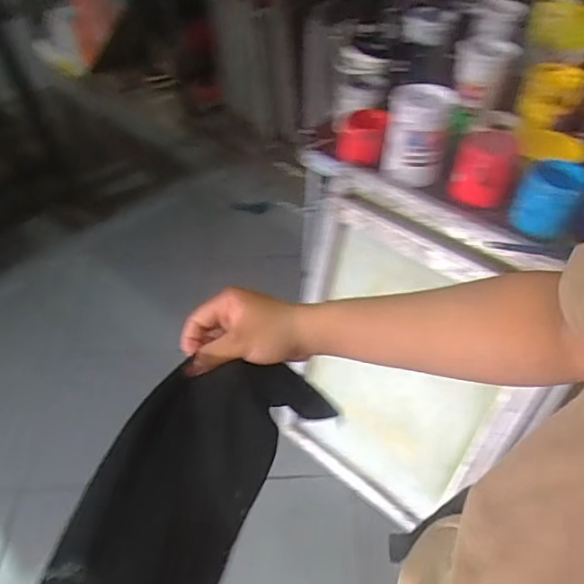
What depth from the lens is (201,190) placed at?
7.096ft

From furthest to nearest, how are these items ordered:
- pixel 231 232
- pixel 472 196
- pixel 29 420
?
pixel 231 232 > pixel 29 420 > pixel 472 196

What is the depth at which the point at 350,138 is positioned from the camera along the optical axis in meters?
0.971

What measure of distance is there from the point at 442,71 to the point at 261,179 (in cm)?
100.0

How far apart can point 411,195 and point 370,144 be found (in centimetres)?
14.1

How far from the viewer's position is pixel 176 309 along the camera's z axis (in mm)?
1819

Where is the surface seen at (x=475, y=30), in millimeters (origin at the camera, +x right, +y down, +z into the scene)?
(418, -594, 1162)

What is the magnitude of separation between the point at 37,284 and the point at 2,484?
0.606 metres

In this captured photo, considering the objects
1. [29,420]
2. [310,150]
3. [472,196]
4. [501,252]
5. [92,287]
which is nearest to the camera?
[501,252]

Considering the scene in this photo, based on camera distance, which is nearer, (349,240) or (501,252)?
(501,252)

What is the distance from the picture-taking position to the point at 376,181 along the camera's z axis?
0.923m

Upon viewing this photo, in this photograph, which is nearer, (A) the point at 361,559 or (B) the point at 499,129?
(B) the point at 499,129

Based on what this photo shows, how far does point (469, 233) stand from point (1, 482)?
1340 millimetres

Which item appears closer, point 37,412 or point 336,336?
point 336,336

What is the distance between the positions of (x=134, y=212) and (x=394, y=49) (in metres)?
1.303

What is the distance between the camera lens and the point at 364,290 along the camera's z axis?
98.5 cm

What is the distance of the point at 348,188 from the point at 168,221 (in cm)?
127.0

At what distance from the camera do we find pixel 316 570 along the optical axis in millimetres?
1104

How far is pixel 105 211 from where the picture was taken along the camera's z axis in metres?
2.059

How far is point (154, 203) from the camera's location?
2028 mm

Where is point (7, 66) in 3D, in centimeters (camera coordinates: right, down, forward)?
(-101.7, -80.5, 182.7)

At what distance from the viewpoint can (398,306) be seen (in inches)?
15.54

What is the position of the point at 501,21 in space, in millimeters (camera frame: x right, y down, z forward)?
(476, -614, 1159)
